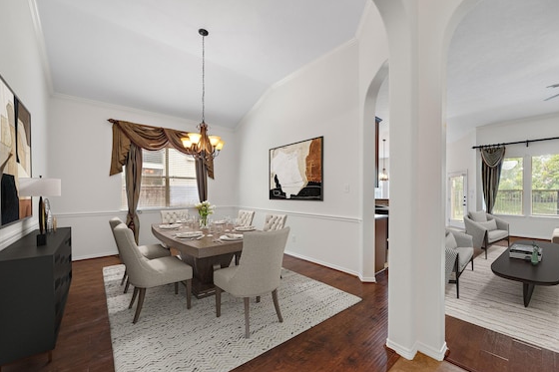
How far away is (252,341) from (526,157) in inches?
311

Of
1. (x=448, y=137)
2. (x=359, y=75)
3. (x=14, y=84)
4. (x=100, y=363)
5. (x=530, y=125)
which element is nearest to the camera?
(x=100, y=363)

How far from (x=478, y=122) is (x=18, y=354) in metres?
8.90

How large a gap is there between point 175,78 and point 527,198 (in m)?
8.59

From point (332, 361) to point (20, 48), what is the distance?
13.1 feet

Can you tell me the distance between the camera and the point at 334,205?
12.6 feet

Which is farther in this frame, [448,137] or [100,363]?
[448,137]

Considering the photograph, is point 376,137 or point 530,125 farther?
point 530,125

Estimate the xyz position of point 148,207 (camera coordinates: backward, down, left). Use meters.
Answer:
(-5.18, 0.48, 2.79)

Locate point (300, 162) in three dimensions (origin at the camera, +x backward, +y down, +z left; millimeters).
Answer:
(-4389, -423, -401)

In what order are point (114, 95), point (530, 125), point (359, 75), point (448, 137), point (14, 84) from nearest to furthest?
point (14, 84)
point (359, 75)
point (114, 95)
point (530, 125)
point (448, 137)

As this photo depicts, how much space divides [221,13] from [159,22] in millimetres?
869

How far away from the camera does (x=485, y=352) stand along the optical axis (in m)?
1.79

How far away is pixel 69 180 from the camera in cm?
437

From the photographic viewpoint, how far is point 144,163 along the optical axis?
5197mm

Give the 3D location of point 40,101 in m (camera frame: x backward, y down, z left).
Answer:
(-3.48, -1.17, 3.32)

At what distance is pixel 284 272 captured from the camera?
3640 millimetres

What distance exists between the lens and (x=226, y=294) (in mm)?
2893

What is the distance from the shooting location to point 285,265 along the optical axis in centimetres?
400

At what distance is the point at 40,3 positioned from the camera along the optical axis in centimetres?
295

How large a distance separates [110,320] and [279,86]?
4.53 meters

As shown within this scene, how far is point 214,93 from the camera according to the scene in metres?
4.95

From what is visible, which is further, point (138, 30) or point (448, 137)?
point (448, 137)
